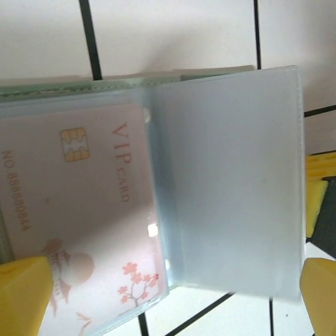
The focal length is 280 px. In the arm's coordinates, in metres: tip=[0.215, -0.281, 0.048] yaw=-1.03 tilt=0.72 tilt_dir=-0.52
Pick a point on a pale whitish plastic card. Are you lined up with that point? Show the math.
Pale whitish plastic card: at (69, 202)
Going straight down, the gripper lands at: (131, 241)
Offset right in the image ≈ -0.025 m
Offset up in the image ≈ 0.021 m
Image right, in the arm's axes = (cos(yaw), sin(yaw)) = (cos(-1.03), sin(-1.03)) = (0.515, -0.857)
Image up, in the arm's axes = (-sin(yaw), cos(yaw)) = (0.857, 0.515)
Move = offset right × image right + offset up × image up = -0.025 × (0.515, -0.857) + 0.021 × (0.857, 0.515) = (0.005, 0.032) m
Goal = tip + move = (0.215, -0.281) + (0.005, 0.032) = (0.220, -0.249) m
Length of the move = √(0.005² + 0.032²) = 0.032 m
Lined up (within 0.02 m)? 0.032 ≥ 0.02, so no
